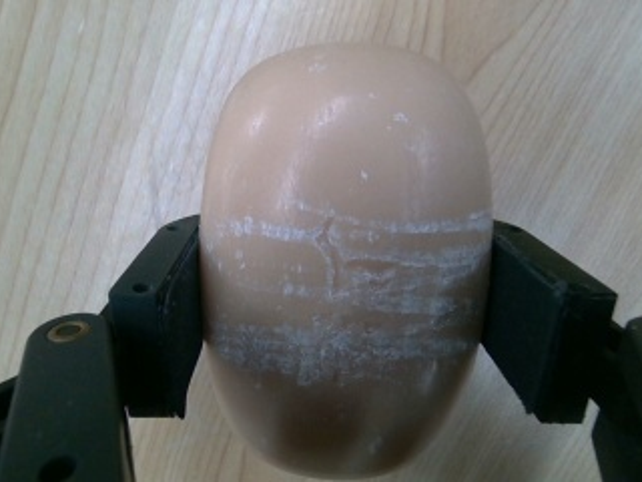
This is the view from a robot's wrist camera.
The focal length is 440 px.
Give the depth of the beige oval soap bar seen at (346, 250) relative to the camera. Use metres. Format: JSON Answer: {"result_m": 0.076}
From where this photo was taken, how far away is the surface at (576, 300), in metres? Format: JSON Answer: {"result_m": 0.071}
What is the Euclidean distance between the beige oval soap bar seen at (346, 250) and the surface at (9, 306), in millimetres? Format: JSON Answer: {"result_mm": 109}
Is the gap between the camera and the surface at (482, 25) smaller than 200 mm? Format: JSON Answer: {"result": true}
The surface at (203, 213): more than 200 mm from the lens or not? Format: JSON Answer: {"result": false}
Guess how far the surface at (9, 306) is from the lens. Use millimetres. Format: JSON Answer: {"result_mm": 122}
